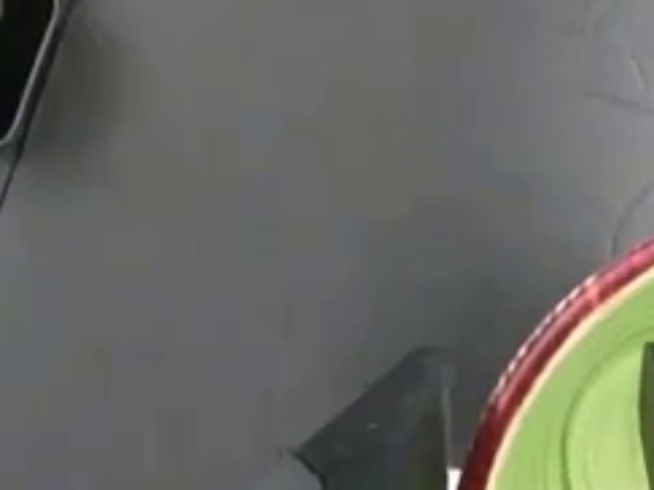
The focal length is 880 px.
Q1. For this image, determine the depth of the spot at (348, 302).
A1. 0.201 m.

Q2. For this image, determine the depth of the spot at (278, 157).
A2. 0.208 m.

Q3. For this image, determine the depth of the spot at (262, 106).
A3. 0.210 m.

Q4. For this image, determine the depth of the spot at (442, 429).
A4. 0.087 m.

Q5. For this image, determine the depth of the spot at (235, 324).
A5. 0.208 m.

